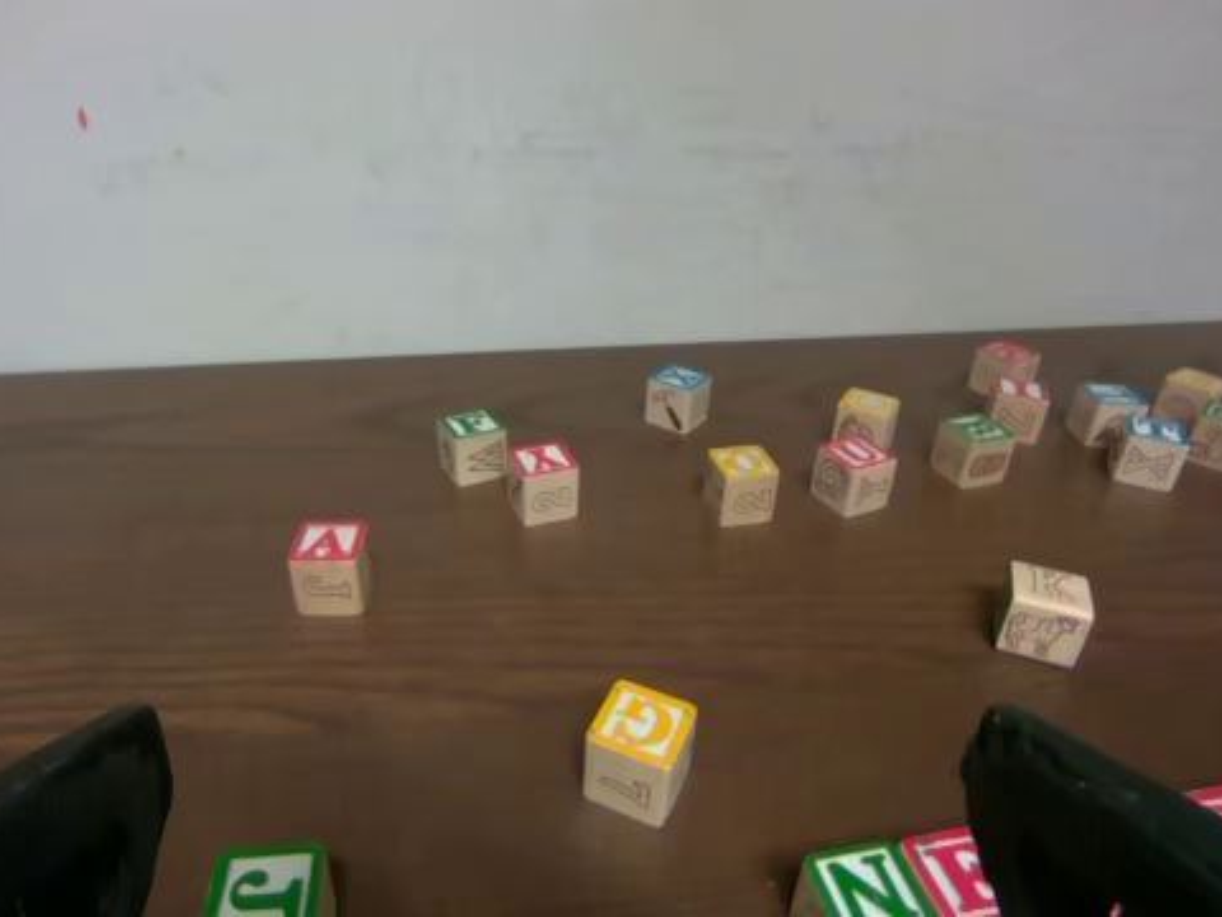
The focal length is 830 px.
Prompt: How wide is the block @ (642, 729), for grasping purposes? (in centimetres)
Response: 3.4 centimeters

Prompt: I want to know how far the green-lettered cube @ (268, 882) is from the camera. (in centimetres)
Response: 22.7 centimeters

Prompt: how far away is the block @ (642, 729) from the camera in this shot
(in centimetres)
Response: 27.6 centimeters

